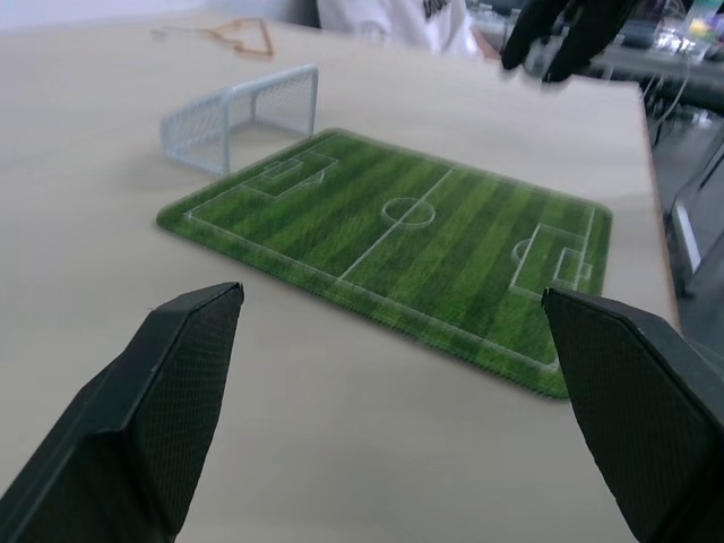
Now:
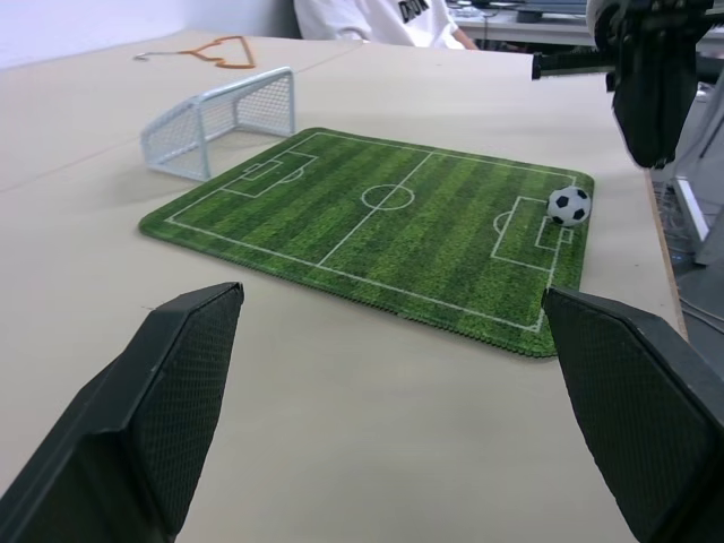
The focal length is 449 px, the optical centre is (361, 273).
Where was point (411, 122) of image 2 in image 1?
[431, 132]
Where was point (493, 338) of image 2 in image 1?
[513, 374]
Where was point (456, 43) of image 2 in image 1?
[475, 47]
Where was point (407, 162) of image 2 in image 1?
[429, 175]
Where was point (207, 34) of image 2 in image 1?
[226, 12]
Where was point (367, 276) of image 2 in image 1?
[388, 295]
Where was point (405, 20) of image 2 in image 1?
[427, 17]
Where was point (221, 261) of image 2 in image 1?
[240, 265]
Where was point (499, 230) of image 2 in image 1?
[519, 258]
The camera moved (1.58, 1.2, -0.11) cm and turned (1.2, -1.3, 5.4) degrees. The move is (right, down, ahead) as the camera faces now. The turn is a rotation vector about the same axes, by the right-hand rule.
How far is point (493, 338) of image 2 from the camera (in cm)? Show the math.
Match in image 1: (513, 374)
Lens distortion: small
Without the rotation = (513, 374) rotated by (-1.2, 1.3, -5.4) degrees = (535, 369)
Disparity in x = 535 - 493 = 42 px
Pixels from centre = 535 - 361 = 174 px
Depth = (focal length * move right - pixels from centre * move ahead) / disparity = (449 * 1.58 - 174 * (-0.11)) / 42 = (709.42 - (-19.14)) / 42 = 728.56 / 42 = 17.3 cm
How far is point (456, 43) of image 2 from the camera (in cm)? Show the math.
Match in image 1: (475, 47)
Lens distortion: small
Without the rotation = (475, 47) rotated by (-1.2, 1.3, -5.4) degrees = (463, 47)
Disparity in x = 463 - 456 = 7 px, too small to triangulate
Estimated depth: about 109.0 cm
